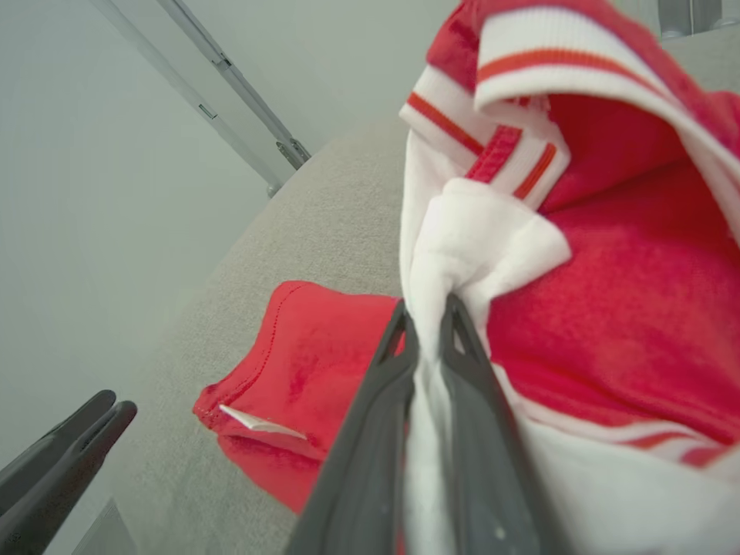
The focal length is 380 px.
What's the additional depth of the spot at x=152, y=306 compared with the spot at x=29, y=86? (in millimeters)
Depth difference is 172mm.
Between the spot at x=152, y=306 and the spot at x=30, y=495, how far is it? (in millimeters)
About 683mm, straight-line.
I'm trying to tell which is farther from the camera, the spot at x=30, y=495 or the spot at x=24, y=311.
the spot at x=24, y=311
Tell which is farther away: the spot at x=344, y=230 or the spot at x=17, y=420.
I'd go with the spot at x=17, y=420.
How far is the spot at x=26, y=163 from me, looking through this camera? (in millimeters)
Somewhere near 649mm.
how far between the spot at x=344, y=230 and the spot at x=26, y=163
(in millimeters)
~632mm
